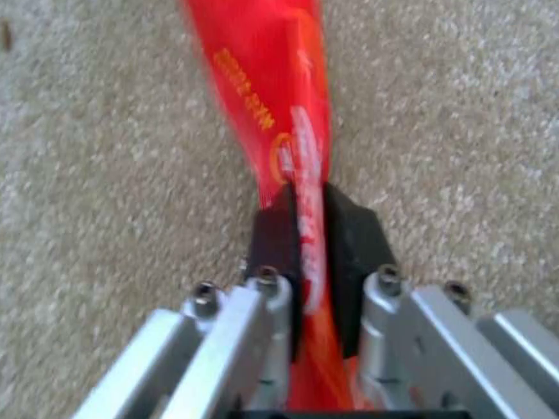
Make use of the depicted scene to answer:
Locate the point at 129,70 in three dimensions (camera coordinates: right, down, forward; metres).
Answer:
(-0.066, -0.046, 0.136)

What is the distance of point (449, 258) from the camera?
120 millimetres

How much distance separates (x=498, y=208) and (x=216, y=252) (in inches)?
4.47

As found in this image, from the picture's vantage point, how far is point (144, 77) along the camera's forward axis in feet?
0.444

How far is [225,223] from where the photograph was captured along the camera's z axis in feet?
0.406

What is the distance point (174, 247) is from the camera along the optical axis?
0.401ft

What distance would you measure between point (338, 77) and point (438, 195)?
0.182 ft

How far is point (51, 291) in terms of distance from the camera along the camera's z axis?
4.72 inches

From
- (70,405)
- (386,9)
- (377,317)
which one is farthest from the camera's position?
(386,9)

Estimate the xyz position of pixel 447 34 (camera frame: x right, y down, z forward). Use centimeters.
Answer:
(7.5, -5.9, 13.7)

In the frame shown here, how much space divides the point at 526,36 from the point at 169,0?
0.164 meters

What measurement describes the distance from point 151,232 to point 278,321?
0.068m

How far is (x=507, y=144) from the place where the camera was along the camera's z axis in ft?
0.420

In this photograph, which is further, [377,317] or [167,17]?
[167,17]

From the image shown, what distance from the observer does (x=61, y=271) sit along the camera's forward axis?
0.398 feet

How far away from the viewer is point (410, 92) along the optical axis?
0.132 m

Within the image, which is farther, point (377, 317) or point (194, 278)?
point (194, 278)
